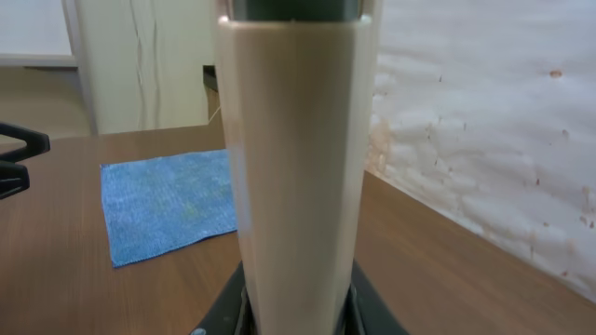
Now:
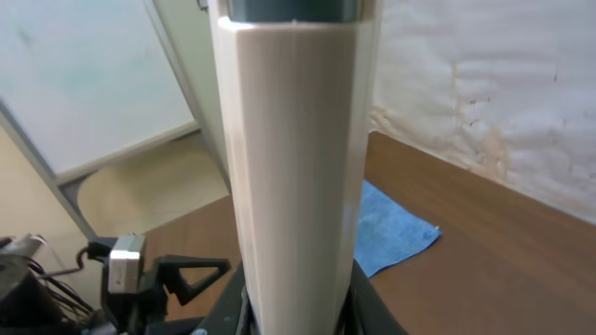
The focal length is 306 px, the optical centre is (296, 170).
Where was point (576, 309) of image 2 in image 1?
[422, 272]
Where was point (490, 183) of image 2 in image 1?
[370, 175]
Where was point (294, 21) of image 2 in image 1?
moved
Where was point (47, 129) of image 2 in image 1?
out of view
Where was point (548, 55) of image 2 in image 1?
[440, 57]
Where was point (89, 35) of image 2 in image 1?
out of view
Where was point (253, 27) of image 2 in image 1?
moved
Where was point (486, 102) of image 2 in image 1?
[383, 96]
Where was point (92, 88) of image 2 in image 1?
out of view
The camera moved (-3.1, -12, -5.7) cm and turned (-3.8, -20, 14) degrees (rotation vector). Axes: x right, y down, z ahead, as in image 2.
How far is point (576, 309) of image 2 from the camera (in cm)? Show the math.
Same point in image 1: (422, 272)
Lens distortion: small
Corrected for the turn = (422, 272) rotated by (3.8, 20, -14) degrees = (596, 217)
Parallax in y = 217 - 309 = -92 px
Pixels from centre = 217 - 170 = 47 px
Depth = (focal length * move down - pixels from centre * move ahead) / parallax = (306 * (-12) - 47 * (-5.7)) / (-92) = (-3672 - (-267.9)) / (-92) = -3404.1 / (-92) = 37.0 cm
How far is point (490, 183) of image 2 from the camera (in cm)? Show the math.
Same point in image 1: (370, 175)
Lens distortion: small
Corrected for the turn = (370, 175) rotated by (3.8, 20, -14) degrees = (495, 118)
Parallax in y = 118 - 183 = -65 px
Pixels from centre = 118 - 170 = -52 px
Depth = (focal length * move down - pixels from centre * move ahead) / parallax = (306 * (-12) - (-52) * (-5.7)) / (-65) = (-3672 - 296.4) / (-65) = -3968.4 / (-65) = 61.1 cm
